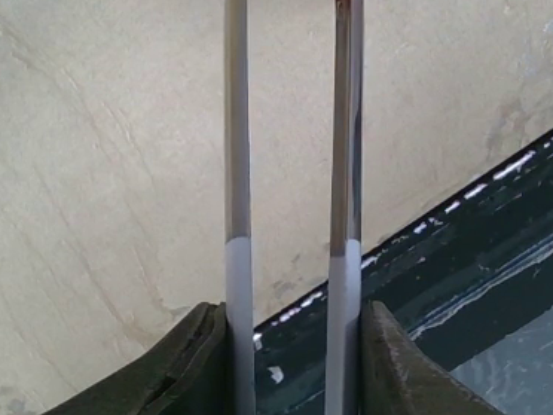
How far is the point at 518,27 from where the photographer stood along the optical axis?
29.7 cm

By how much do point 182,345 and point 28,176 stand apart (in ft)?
0.676

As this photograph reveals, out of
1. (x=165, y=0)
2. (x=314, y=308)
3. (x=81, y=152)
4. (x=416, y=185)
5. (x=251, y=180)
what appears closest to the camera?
(x=165, y=0)

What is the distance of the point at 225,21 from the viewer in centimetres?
26.4

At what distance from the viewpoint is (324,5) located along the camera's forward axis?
0.903ft

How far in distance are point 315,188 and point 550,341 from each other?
0.673 ft

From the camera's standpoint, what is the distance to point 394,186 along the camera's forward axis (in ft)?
1.083

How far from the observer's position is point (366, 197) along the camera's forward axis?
329 mm

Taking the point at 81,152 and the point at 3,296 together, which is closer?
the point at 81,152

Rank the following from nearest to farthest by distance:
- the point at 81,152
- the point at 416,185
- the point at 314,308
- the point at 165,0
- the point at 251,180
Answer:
the point at 165,0 → the point at 81,152 → the point at 251,180 → the point at 416,185 → the point at 314,308

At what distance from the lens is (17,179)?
0.951ft

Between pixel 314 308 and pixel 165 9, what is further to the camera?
pixel 314 308

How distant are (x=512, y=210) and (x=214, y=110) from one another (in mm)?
175

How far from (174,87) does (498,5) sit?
6.04 inches

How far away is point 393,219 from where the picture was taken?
1.118 ft

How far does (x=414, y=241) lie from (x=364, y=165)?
58 mm

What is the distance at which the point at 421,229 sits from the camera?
34.4cm

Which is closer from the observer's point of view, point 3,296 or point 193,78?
point 193,78

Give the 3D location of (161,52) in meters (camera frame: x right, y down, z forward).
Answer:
(-0.048, -0.065, 0.273)

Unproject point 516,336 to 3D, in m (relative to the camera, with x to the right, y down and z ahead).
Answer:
(0.154, 0.083, 0.397)

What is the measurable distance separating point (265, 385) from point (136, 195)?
5.72 inches

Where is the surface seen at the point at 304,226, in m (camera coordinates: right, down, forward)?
(0.015, 0.010, 0.333)

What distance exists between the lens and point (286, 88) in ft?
0.956
